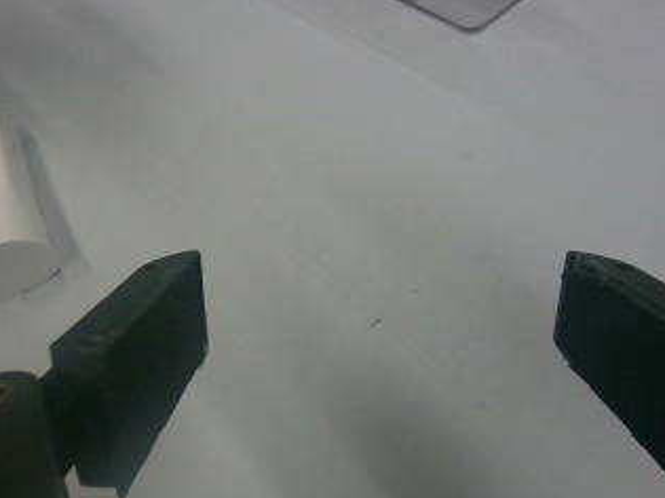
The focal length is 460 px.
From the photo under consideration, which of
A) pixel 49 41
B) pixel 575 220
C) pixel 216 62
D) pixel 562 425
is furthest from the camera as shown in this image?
pixel 49 41

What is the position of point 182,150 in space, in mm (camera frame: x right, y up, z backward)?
(-68, 45, -210)

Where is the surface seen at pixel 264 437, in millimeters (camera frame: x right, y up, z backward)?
(-21, -59, -143)

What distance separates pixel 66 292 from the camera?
18.0 centimetres

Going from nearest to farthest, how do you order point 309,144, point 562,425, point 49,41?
point 562,425, point 309,144, point 49,41

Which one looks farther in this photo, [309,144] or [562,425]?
[309,144]

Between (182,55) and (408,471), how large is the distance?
22.8cm

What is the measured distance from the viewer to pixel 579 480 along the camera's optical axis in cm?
12.6

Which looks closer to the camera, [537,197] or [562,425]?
[562,425]

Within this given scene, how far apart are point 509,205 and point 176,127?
15.4cm

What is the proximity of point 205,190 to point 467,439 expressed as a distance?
0.454 feet

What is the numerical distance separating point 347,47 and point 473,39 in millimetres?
63

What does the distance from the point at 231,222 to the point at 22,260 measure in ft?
0.26

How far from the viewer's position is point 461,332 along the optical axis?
5.96 inches

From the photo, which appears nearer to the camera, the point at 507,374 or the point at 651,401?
the point at 651,401

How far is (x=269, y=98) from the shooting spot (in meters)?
0.22

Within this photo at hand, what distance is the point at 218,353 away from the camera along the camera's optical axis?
15.9cm

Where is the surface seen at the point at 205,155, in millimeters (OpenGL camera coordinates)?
(-57, 42, -207)

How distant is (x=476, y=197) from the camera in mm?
177

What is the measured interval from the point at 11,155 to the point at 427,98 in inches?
7.31

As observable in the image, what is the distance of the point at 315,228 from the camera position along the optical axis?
7.05 inches

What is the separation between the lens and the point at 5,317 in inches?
6.98

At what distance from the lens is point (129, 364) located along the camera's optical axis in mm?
69
